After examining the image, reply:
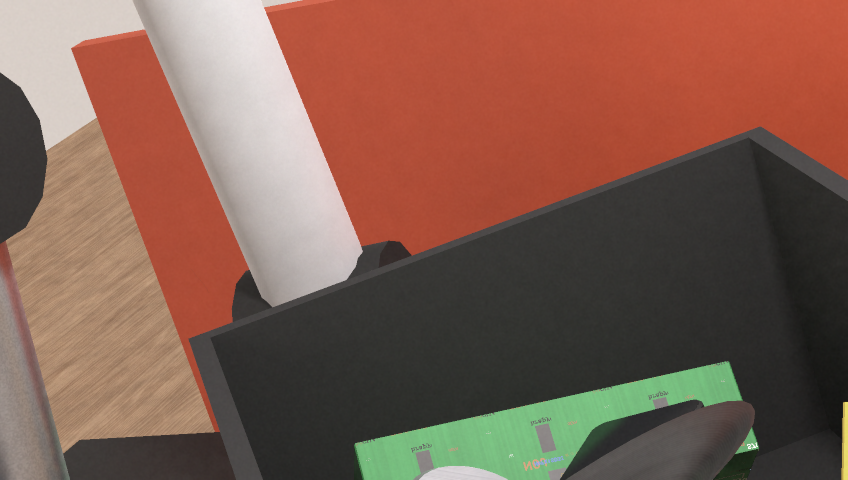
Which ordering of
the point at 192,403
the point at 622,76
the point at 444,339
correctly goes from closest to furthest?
the point at 444,339, the point at 622,76, the point at 192,403

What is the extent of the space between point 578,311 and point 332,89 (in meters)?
0.499

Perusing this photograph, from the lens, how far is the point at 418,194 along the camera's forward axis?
1.921m

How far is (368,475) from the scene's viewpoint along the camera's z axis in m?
1.306

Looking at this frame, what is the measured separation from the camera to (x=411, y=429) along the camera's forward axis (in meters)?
1.483

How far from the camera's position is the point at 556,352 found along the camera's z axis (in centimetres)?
148.9

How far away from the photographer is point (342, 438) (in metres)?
1.475

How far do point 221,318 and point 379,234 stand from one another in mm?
212

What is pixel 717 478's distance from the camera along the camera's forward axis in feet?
4.419

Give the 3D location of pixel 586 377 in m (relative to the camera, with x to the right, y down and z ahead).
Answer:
(0.108, 0.091, 1.498)

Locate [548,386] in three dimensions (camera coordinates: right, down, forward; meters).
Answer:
(0.082, 0.097, 1.495)

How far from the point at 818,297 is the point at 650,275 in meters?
0.111

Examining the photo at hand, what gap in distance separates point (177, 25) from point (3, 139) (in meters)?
0.687

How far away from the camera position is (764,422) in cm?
153.3

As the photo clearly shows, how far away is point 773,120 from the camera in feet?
5.681

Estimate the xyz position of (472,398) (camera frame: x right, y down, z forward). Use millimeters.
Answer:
(32, 104, 1486)

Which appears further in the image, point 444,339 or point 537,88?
point 537,88

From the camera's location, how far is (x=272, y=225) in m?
1.589

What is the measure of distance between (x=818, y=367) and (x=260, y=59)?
43.1cm

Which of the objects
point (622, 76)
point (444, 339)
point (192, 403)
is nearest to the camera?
point (444, 339)

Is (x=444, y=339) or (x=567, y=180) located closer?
(x=444, y=339)

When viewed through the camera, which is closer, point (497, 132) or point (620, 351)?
point (620, 351)

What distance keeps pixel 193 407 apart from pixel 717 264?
3254 mm
